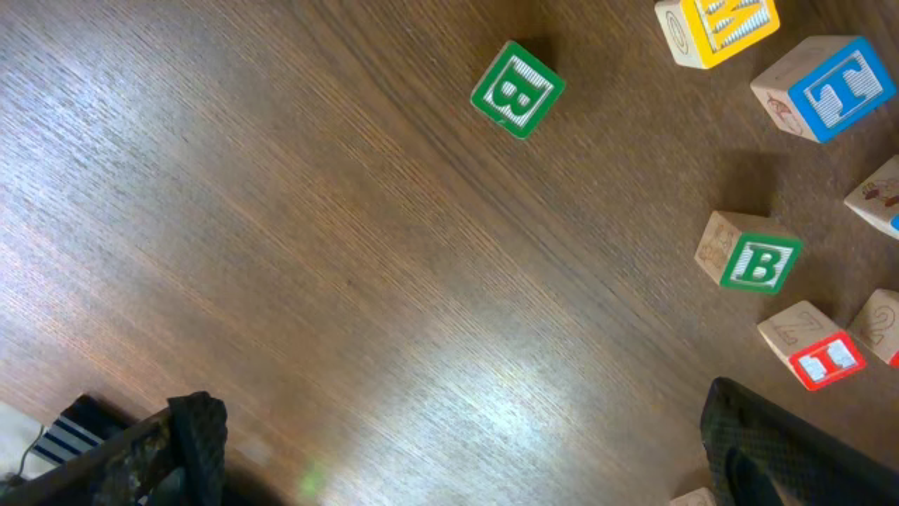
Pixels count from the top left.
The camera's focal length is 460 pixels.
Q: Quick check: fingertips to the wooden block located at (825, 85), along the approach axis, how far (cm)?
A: 12.2 centimeters
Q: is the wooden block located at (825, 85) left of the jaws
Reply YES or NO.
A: NO
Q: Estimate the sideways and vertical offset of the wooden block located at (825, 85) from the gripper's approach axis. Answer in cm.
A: right 15.1 centimeters and up 5.3 centimeters
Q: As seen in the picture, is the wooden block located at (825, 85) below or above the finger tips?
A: above
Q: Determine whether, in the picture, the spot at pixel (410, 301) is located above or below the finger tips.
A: above
